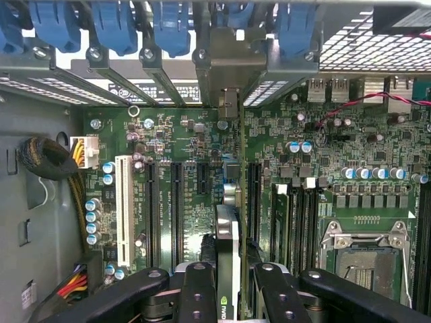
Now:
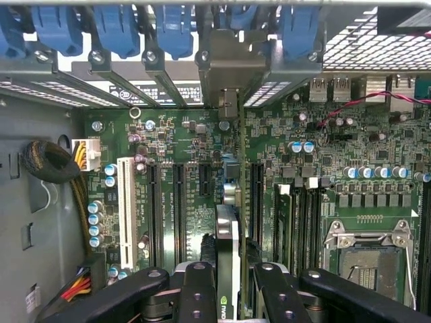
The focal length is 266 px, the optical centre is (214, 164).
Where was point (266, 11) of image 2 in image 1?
[263, 10]
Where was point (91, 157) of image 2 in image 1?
[89, 155]
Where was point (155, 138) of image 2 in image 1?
[153, 137]
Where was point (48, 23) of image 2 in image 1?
[46, 20]
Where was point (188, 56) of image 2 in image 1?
[185, 54]
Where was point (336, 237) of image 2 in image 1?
[333, 238]
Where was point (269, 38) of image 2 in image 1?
[267, 38]
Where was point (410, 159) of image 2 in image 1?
[407, 160]
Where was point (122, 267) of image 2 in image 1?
[119, 265]
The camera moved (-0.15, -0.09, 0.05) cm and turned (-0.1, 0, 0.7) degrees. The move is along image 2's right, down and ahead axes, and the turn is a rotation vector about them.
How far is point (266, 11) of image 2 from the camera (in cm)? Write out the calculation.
In image 1: (263, 10)
Lens distortion: small
Corrected for the turn = (263, 10) rotated by (0.1, 0, -0.7) degrees = (261, 9)
Parallax in x = 261 − 266 = -5 px, too small to triangulate
Depth ≈ 8.8 cm
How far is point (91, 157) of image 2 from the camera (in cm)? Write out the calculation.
In image 1: (89, 155)
Lens distortion: small
Corrected for the turn = (89, 155) rotated by (0.1, 0, -0.7) degrees = (89, 156)
Parallax in x = 89 − 91 = -2 px, too small to triangulate
Depth ≈ 19.2 cm
